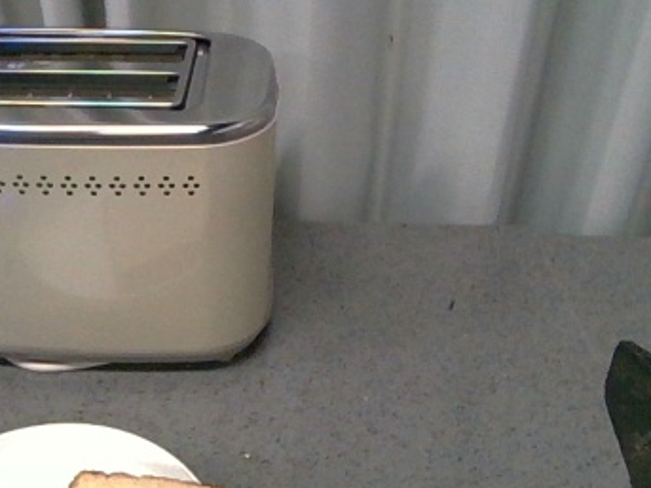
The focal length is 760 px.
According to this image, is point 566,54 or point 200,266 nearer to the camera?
point 200,266

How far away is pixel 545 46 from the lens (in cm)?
62.1

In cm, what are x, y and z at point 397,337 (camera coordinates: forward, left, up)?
(54.6, -4.9, -6.4)

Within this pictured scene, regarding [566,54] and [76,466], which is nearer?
[76,466]

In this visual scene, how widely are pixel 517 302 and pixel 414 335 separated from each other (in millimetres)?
93

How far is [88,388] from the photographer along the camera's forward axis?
48.0 centimetres

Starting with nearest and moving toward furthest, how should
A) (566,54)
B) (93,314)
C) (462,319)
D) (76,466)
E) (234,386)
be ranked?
(76,466) → (93,314) → (234,386) → (462,319) → (566,54)

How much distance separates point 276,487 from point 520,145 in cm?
37.2

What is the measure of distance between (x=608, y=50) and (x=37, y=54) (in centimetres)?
44.1

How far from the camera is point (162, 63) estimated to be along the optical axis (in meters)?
0.46

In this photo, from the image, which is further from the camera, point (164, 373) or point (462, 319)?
point (462, 319)

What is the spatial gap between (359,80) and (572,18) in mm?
174

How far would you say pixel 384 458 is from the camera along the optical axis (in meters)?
0.46

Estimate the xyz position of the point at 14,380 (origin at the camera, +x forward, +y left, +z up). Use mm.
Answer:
(478, 203, -90)

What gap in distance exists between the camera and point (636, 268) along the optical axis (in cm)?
64.1

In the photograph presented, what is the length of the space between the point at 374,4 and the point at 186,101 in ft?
0.82

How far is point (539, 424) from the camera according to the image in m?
0.49

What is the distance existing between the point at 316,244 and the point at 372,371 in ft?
0.51

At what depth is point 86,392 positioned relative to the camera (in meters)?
0.48

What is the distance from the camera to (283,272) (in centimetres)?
60.0

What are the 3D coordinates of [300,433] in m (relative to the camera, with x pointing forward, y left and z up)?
(0.466, 0.016, -0.114)

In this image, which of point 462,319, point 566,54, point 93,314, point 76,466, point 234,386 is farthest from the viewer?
point 566,54

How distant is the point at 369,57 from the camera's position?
2.057ft
